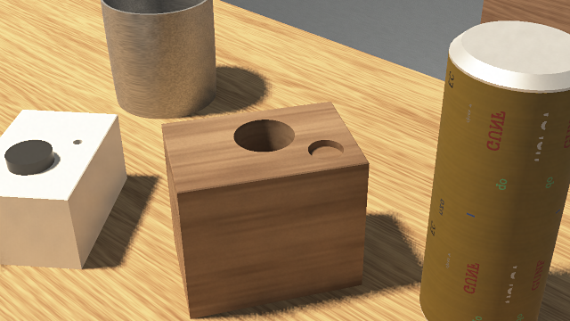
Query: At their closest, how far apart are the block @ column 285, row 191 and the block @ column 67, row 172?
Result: 0.04 m
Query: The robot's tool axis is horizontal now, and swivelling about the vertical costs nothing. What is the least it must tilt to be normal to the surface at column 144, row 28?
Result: 0 degrees
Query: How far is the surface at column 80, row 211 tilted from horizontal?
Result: 90 degrees
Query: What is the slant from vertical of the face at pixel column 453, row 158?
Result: 0 degrees
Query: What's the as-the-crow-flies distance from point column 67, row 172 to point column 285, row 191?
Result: 0.12 m
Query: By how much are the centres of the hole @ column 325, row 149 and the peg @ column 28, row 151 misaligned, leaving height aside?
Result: 0.15 m
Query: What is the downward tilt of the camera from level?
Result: 34 degrees
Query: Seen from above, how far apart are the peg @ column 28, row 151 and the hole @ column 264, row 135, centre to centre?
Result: 0.12 m
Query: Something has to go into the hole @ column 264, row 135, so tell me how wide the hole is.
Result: 0.03 m
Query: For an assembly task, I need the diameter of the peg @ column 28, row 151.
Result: 0.02 m
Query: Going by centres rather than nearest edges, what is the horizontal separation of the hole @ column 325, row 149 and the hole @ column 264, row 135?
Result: 0.03 m
